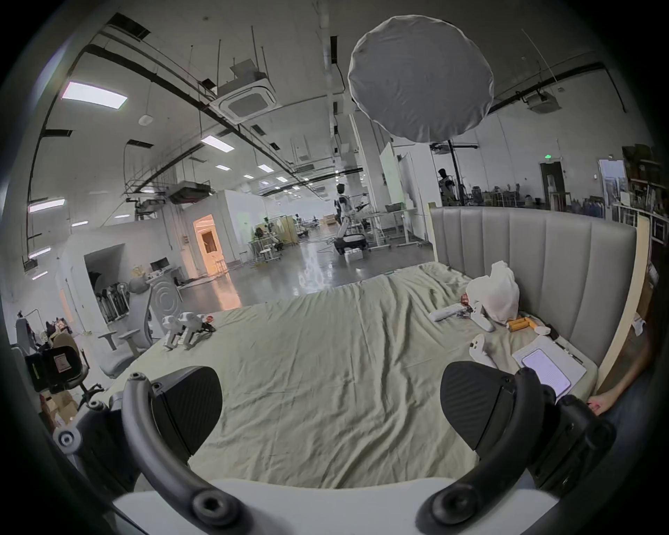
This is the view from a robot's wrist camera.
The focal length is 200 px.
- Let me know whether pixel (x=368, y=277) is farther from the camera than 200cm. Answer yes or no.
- Yes.
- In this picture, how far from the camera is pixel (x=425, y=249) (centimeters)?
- I'd estimate 325.1cm.
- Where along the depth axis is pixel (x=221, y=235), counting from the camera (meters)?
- It's 6.454m away.
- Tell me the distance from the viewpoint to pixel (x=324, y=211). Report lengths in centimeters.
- About 728.2cm from the camera.
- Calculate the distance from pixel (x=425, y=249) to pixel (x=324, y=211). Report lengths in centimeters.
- Somewhere around 484.5cm.
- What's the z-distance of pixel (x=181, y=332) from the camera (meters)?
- It's about 0.959m away.
